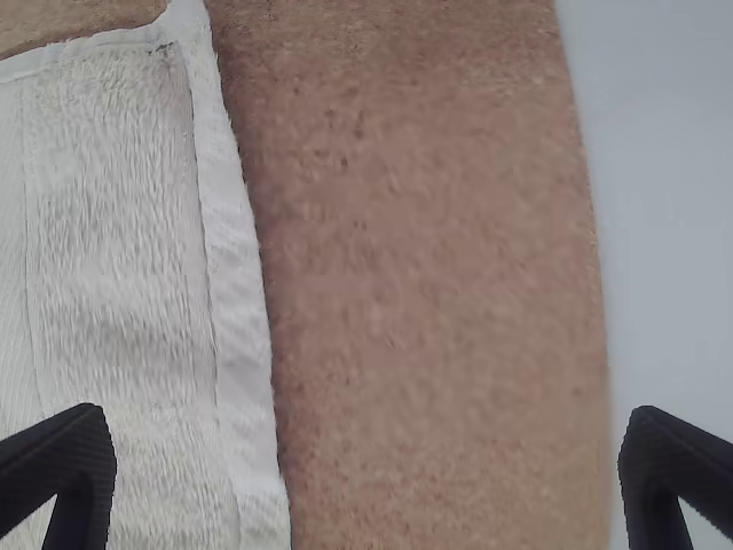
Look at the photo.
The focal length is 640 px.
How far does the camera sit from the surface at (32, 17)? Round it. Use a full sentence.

Along the camera's viewing axis, the surface at (32, 17) is 15 cm out.

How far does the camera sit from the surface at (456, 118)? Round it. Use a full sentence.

Along the camera's viewing axis, the surface at (456, 118) is 15 cm out.

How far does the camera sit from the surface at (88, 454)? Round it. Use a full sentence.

Along the camera's viewing axis, the surface at (88, 454) is 9 cm out.

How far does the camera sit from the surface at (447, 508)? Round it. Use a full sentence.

Along the camera's viewing axis, the surface at (447, 508) is 16 cm out.

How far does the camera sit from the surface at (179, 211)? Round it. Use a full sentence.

Along the camera's viewing axis, the surface at (179, 211) is 15 cm out.

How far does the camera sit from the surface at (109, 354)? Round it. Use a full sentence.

Along the camera's viewing axis, the surface at (109, 354) is 15 cm out.

